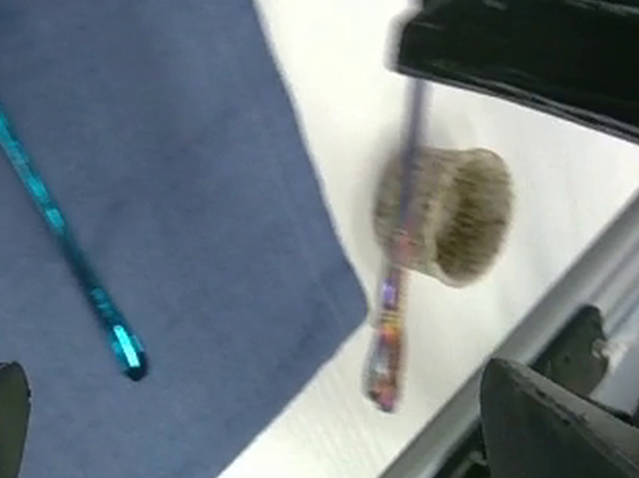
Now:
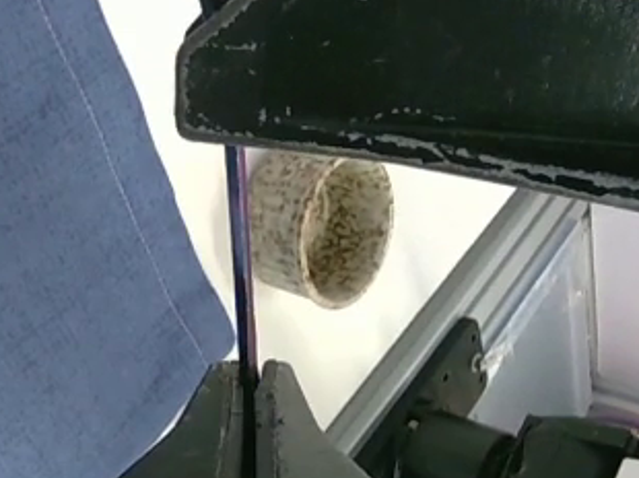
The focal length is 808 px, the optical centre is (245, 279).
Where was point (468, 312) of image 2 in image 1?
[591, 301]
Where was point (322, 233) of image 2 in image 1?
[448, 222]
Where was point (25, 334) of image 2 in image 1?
[202, 296]
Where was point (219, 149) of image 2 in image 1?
[360, 149]
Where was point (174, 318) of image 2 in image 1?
[319, 290]
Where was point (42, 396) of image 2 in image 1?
[213, 346]
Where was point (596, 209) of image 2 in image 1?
out of view
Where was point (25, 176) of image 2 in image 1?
[207, 170]
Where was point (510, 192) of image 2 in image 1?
[637, 189]
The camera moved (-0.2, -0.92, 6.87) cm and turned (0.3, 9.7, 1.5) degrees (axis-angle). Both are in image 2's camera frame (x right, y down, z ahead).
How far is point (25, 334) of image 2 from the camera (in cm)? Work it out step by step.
Same point in image 1: (202, 296)
Lens distortion: small
Corrected for the turn = (202, 296) rotated by (-0.3, -9.7, -1.5) degrees = (63, 304)
Disparity in x = 63 − 25 = 38 px
Pixels from centre = 63 − 245 = -182 px
Depth = (focal length × move right − pixels from centre × move ahead) ÷ disparity = (808 × (-0.2) − (-182) × 6.87) ÷ 38 = (-161.6 − (-1250.34)) ÷ 38 = 1088.74 ÷ 38 = 28.7 cm
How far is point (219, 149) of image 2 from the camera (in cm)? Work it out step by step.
Same point in image 1: (360, 149)
Lens distortion: small
Corrected for the turn = (360, 149) rotated by (-0.3, -9.7, -1.5) degrees = (219, 153)
Disparity in y = 153 − 149 = 4 px, too small to triangulate
Depth by eye ≈ 34.1 cm
